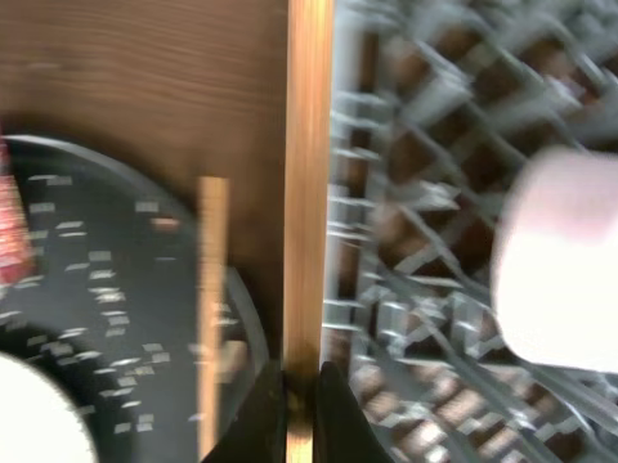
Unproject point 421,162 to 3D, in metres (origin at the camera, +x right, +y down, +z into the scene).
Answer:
(0.074, -0.045, 0.278)

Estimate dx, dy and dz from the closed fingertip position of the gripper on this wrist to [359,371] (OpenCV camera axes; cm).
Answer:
(3.8, 6.0, 18.9)

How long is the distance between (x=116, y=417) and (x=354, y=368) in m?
0.173

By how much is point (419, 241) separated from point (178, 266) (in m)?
0.165

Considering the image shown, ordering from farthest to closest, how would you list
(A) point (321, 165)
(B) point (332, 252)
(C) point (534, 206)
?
1. (B) point (332, 252)
2. (C) point (534, 206)
3. (A) point (321, 165)

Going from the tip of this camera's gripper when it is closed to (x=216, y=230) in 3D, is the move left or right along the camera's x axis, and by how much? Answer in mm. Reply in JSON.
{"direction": "left", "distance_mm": 59}

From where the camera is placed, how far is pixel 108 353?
0.288 meters

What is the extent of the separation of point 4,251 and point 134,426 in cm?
15.1

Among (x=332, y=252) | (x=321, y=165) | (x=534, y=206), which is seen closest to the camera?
(x=321, y=165)

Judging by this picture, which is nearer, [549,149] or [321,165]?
[321,165]

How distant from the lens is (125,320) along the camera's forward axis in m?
0.288

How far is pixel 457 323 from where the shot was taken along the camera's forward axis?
0.932ft

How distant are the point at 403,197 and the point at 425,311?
0.256ft

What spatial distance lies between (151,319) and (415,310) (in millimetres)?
182

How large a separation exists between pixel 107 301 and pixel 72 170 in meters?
0.094

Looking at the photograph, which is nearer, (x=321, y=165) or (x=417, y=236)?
(x=321, y=165)

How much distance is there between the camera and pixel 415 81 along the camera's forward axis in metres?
0.277

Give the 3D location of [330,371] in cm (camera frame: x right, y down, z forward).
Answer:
(0.4, 2.9, 8.7)

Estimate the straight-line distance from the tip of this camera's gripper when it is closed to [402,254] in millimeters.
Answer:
199

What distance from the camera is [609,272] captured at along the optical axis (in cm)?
18.0

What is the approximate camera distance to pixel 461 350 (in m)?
0.285

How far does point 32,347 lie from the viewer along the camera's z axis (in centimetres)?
28.7

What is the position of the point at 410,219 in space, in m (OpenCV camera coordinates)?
(0.067, -0.008, 0.280)

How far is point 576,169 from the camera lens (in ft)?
0.658

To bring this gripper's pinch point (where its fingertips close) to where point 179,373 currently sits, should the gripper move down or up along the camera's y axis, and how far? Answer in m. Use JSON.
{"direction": "down", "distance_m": 0.066}

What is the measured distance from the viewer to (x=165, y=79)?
286 mm

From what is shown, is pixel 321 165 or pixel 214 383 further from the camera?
pixel 214 383
